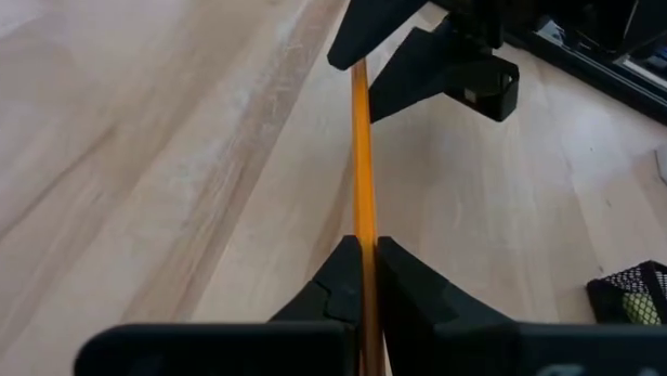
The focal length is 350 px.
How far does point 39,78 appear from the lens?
0.534ft

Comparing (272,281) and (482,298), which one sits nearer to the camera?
(272,281)

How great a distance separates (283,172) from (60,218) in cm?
9.6

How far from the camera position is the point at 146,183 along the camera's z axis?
6.04 inches

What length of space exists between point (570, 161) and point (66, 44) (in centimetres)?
37.6

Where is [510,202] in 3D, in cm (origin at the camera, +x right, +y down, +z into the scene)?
(12.4, 1.0, 24.5)

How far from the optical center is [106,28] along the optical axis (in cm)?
19.6

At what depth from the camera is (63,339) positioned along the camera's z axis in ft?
0.368

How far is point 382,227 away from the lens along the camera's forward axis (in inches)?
7.44

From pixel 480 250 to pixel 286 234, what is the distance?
0.386 ft

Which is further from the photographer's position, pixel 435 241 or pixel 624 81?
pixel 624 81

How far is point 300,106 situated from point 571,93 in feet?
1.169

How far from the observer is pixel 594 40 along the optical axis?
6.20 inches

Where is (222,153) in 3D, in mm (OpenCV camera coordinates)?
(-57, -18, 178)

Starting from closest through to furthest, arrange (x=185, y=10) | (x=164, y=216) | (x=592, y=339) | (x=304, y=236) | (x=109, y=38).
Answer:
(x=592, y=339)
(x=164, y=216)
(x=304, y=236)
(x=109, y=38)
(x=185, y=10)

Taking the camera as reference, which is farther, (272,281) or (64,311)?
(272,281)

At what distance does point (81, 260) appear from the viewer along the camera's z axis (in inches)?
5.00

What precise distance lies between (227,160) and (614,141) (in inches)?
16.07

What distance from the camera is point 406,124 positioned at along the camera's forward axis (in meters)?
0.251

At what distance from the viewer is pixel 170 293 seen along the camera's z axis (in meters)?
0.132

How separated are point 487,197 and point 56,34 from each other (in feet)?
0.886

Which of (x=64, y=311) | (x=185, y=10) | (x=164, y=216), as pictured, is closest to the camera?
(x=64, y=311)

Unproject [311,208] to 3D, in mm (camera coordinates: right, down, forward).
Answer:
(-11, 10, 179)
